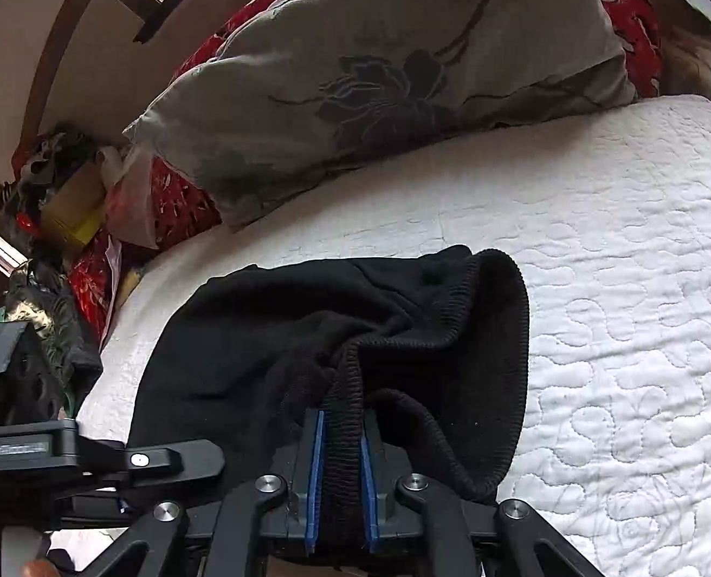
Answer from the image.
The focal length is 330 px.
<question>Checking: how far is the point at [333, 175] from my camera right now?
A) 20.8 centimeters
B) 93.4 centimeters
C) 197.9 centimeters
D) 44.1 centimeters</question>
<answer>D) 44.1 centimeters</answer>
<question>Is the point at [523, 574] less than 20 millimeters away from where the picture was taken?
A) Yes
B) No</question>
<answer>B) No</answer>
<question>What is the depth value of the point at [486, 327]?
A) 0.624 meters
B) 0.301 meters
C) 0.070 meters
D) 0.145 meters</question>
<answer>D) 0.145 meters</answer>
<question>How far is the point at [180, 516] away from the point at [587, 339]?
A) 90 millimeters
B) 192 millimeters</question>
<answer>B) 192 millimeters</answer>
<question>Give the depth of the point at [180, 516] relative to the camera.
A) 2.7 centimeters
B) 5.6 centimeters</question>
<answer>B) 5.6 centimeters</answer>
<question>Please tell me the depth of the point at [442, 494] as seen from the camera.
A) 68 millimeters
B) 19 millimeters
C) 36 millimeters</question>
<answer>A) 68 millimeters</answer>
